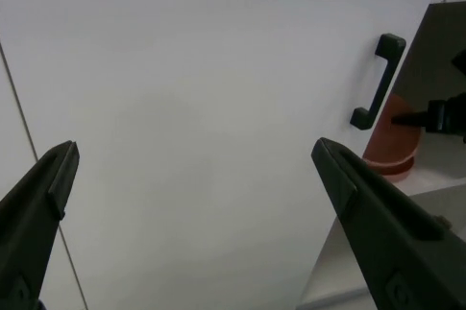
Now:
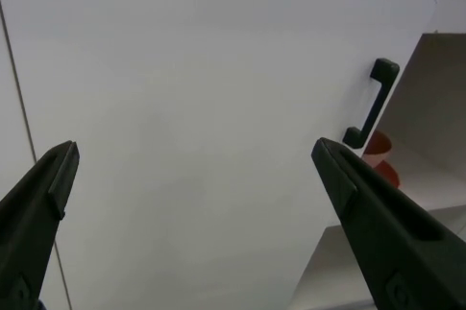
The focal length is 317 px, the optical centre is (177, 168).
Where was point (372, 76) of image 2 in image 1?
[377, 53]
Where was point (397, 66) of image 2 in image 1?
[403, 41]
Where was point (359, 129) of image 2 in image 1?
[367, 109]
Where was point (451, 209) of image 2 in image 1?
out of view
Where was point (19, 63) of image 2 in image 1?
[13, 65]
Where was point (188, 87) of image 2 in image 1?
[186, 78]
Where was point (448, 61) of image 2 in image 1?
[458, 33]
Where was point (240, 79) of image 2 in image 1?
[239, 65]
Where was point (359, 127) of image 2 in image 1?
[367, 107]
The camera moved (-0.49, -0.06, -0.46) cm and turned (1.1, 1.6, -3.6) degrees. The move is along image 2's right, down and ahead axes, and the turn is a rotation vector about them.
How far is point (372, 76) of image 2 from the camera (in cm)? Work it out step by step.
Same point in image 1: (377, 53)
Lens distortion: small
With the camera's turn undone = (377, 53) rotated by (-1.1, -1.6, 3.6) degrees = (370, 74)
Shift in x = 370 - 372 = -2 px, too small to triangulate
Estimated depth: about 31.9 cm
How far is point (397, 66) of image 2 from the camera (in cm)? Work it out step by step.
Same point in image 1: (403, 41)
Lens distortion: small
With the camera's turn undone = (403, 41) rotated by (-1.1, -1.6, 3.6) degrees = (395, 64)
Shift in x = 395 - 397 = -2 px, too small to triangulate
Estimated depth: about 30.6 cm
